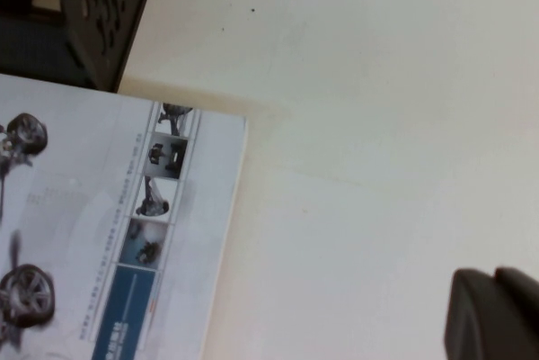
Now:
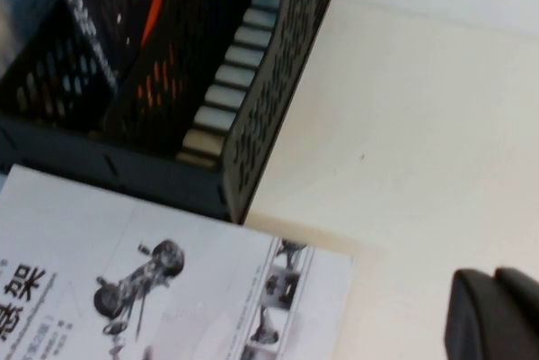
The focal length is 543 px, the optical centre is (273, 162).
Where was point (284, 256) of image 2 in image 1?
[167, 122]
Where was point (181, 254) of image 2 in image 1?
[43, 128]
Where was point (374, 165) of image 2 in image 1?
[262, 17]
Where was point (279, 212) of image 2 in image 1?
[159, 77]
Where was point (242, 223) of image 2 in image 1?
[114, 91]
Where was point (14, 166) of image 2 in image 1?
out of view
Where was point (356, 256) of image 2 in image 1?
[248, 116]
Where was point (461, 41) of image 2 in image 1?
out of view
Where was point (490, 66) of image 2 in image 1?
out of view
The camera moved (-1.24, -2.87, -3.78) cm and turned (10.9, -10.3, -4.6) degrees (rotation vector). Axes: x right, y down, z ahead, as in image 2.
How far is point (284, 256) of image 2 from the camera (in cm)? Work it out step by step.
Match in image 1: (167, 122)
Lens distortion: small
Without the rotation = (167, 122) rotated by (-10.9, 10.3, 4.6) degrees = (265, 221)
Disparity in y = 221 − 256 = -35 px
Pixels from centre = 221 − 162 = 59 px
Depth = (focal length × move down − pixels from centre × move ahead) ÷ disparity = (543 × (-2.87) − 59 × (-3.78)) ÷ (-35) = (-1558.41 − (-223.02)) ÷ (-35) = -1335.39 ÷ (-35) = 38.2 cm
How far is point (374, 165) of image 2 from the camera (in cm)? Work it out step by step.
Match in image 1: (262, 17)
Lens distortion: small
Without the rotation = (262, 17) rotated by (-10.9, 10.3, 4.6) degrees = (367, 126)
Disparity in y = 126 − 165 = -39 px
Pixels from centre = 126 − 162 = -36 px
Depth = (focal length × move down − pixels from centre × move ahead) ÷ disparity = (543 × (-2.87) − (-36) × (-3.78)) ÷ (-39) = (-1558.41 − 136.08) ÷ (-39) = -1694.49 ÷ (-39) = 43.4 cm
